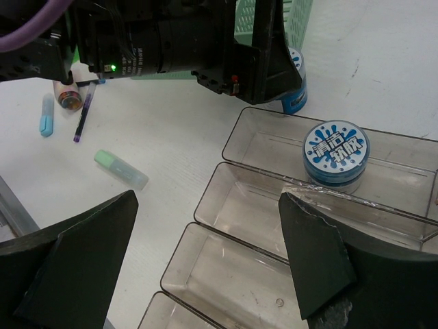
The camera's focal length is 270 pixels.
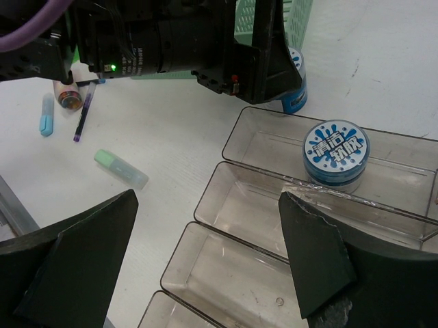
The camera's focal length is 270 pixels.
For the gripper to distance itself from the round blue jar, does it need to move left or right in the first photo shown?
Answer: left
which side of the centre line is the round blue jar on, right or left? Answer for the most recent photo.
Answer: right
